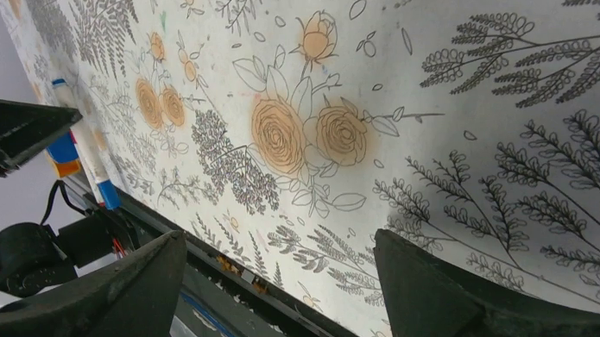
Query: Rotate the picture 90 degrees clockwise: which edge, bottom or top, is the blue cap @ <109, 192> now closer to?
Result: top
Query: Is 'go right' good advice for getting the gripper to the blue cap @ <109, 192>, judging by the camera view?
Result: no
